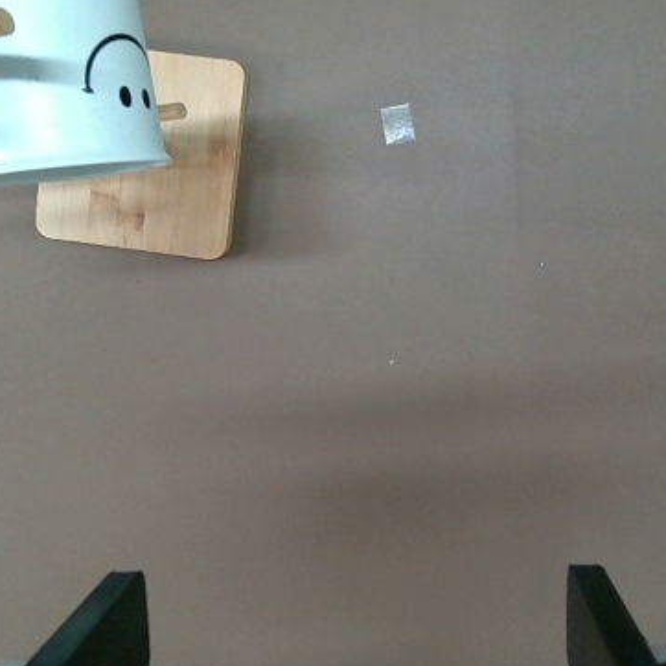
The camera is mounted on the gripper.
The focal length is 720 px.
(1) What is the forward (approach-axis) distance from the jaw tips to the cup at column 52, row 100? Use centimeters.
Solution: The approach-axis offset between the TCP and the cup at column 52, row 100 is 14.8 centimeters.
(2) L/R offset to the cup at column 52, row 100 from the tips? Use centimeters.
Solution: The horizontal offset in the image from the tool tip to the cup at column 52, row 100 is 14.0 centimeters to the left.
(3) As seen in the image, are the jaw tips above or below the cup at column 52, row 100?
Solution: In the image, the jaw tips are below the cup at column 52, row 100.
